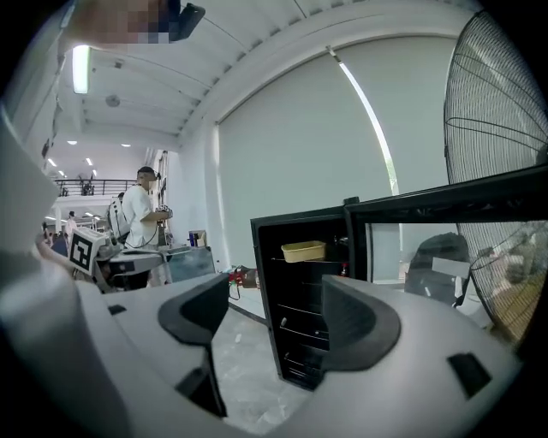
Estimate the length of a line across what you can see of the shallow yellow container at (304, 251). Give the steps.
Actual size ≈ 15.6 cm
Opposite edges: (283, 253), (326, 250)
Size in pixels = √((326 − 283)² + (253 − 250)²) = 43 px
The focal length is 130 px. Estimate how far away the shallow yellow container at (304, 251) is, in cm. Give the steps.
Depth = focal length × actual size ÷ size in pixels = 130 × 15.6 ÷ 43 = 47.2 cm
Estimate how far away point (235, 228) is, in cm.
146.2
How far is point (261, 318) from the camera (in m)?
1.075
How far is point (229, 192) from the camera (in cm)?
147.9
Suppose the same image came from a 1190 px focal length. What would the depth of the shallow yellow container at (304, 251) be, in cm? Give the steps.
Depth = focal length × actual size ÷ size in pixels = 1190 × 15.6 ÷ 43 = 431.7 cm
